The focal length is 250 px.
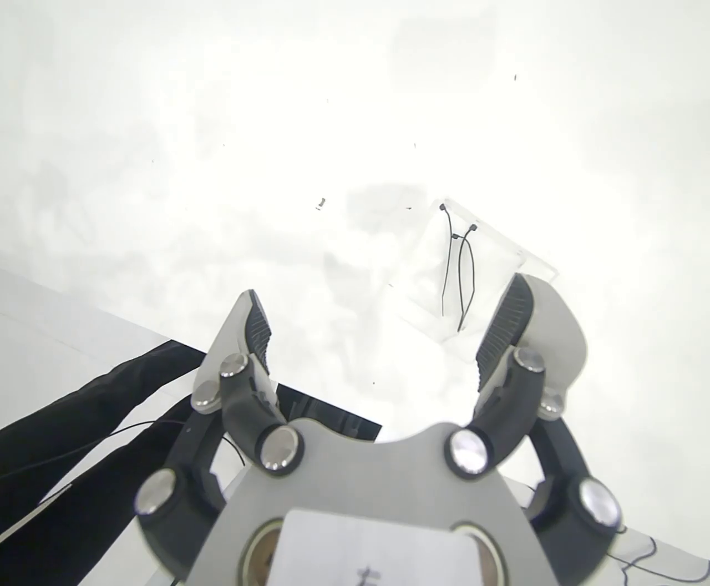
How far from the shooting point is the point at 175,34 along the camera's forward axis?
0.20m

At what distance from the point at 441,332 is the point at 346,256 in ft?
0.37

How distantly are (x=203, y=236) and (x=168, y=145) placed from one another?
0.08 meters

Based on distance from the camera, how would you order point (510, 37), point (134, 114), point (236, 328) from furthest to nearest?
point (134, 114)
point (510, 37)
point (236, 328)

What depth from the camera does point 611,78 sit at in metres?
0.16

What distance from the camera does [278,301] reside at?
0.827ft

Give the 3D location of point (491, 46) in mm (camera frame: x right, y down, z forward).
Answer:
(77, -153, 166)

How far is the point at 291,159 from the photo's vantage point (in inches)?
8.29

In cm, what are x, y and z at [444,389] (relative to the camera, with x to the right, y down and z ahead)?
(6.8, 11.5, 24.5)

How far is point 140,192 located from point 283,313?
0.18 m

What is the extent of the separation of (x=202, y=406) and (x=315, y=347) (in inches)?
7.45

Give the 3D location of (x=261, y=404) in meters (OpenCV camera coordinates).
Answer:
(-0.033, 0.037, 0.071)

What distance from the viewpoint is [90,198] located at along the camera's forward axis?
256 millimetres

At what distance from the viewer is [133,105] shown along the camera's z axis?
0.22m

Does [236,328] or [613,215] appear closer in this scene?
[236,328]

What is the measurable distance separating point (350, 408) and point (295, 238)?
0.633 feet

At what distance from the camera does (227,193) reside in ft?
0.75

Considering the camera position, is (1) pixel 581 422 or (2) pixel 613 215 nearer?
(2) pixel 613 215

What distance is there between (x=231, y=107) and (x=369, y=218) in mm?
148

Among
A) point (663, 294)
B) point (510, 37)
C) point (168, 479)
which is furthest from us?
point (663, 294)

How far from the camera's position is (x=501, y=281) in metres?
0.21

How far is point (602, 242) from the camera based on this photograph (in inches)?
7.30

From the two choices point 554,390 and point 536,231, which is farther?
point 536,231
